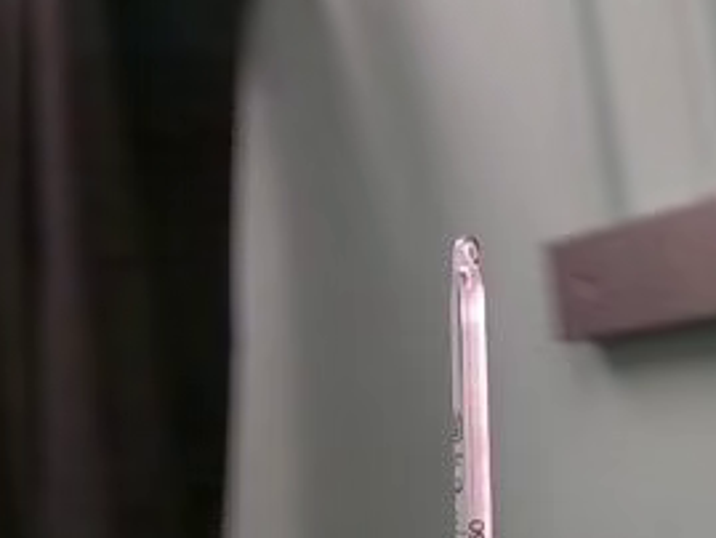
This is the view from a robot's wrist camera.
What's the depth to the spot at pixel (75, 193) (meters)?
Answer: 0.99 m
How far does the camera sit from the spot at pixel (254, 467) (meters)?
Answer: 1.41 m
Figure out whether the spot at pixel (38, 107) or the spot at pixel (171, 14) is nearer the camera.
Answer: The spot at pixel (38, 107)
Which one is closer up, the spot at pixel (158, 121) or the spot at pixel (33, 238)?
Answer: The spot at pixel (33, 238)
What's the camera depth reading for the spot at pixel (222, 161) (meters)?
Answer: 1.32 m
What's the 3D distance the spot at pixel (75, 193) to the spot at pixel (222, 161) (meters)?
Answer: 0.35 m
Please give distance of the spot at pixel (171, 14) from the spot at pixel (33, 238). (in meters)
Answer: 0.41 m
